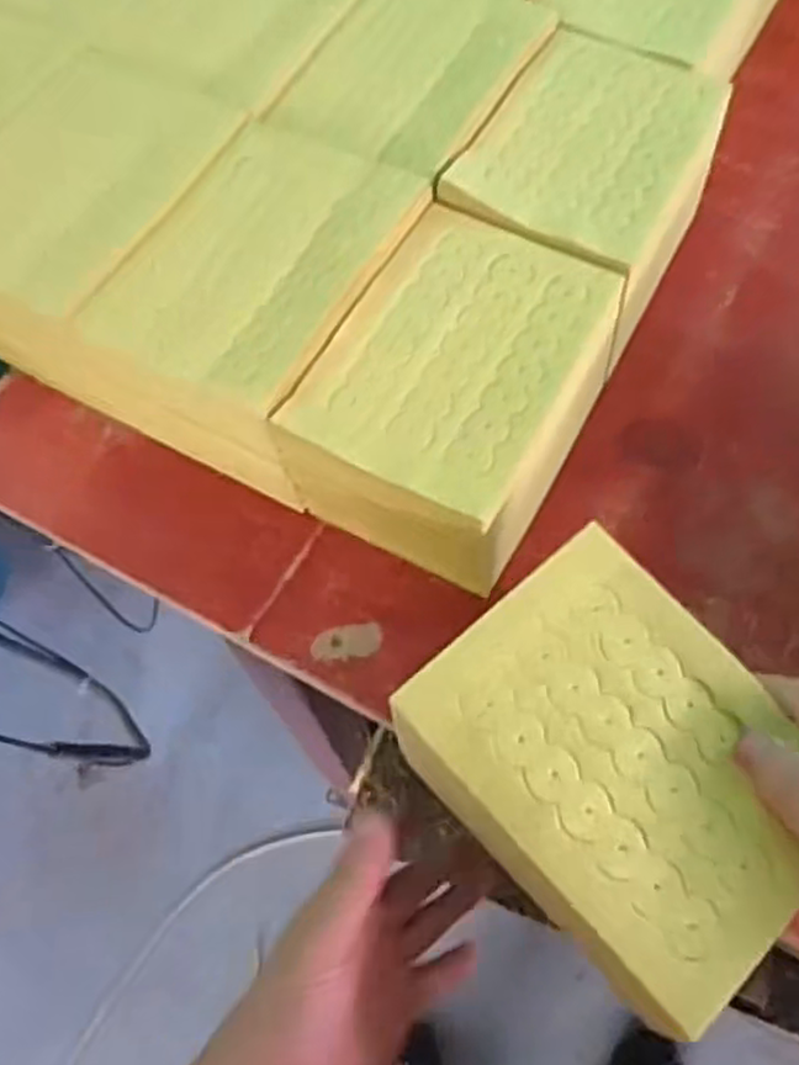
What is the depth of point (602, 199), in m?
0.470
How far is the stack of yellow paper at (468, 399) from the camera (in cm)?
45.4
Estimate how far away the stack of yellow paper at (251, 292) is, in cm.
47.9
